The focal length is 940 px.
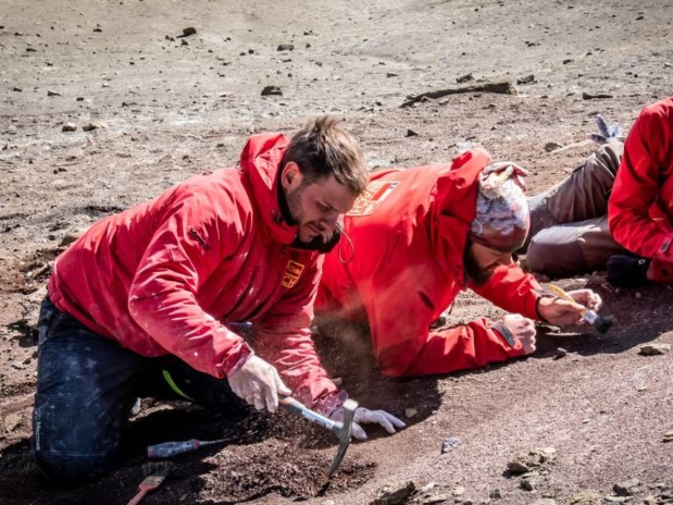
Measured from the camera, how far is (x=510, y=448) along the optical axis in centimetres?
316

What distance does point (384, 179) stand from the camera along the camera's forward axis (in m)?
4.39

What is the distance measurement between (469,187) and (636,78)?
5411 millimetres

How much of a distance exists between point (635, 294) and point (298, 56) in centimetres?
742

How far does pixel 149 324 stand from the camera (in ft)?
9.95

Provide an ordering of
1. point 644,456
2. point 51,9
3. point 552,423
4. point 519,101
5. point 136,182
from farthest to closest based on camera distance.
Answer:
1. point 51,9
2. point 519,101
3. point 136,182
4. point 552,423
5. point 644,456

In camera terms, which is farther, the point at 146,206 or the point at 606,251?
the point at 606,251

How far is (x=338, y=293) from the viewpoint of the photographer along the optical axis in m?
4.32

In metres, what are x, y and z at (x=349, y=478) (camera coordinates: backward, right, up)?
(-3.44, 0.05, -0.82)

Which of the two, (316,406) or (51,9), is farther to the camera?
(51,9)

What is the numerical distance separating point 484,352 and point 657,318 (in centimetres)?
88

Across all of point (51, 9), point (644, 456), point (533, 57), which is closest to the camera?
point (644, 456)

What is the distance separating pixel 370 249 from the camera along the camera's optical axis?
3.92 meters

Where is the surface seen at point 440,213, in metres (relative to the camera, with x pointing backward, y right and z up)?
(-3.83, 0.42, 0.16)

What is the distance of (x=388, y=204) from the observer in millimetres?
4055

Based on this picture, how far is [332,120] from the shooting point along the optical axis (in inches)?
134

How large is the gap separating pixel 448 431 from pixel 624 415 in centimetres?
72

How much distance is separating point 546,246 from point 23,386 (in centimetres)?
282

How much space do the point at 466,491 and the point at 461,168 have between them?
1415 millimetres

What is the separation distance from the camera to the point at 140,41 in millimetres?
11923

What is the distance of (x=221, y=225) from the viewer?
10.7ft

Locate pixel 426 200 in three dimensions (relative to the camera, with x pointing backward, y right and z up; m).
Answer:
(-3.95, 0.38, 0.22)
